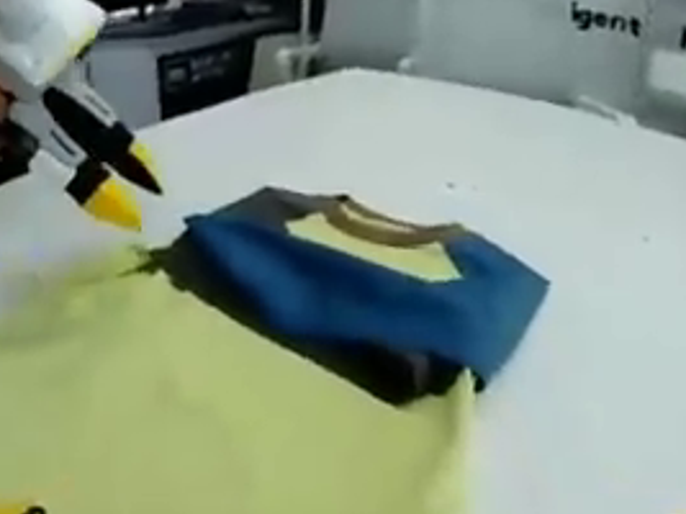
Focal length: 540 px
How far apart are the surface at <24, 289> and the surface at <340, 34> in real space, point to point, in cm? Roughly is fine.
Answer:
Approximately 247 cm
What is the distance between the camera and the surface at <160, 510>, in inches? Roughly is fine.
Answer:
Approximately 9 in
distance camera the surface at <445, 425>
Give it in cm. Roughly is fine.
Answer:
Approximately 28 cm
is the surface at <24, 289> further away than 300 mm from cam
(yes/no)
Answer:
Yes
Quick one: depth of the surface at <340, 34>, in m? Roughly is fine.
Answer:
Approximately 2.57 m
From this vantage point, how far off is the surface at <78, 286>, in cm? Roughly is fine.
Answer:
Approximately 39 cm
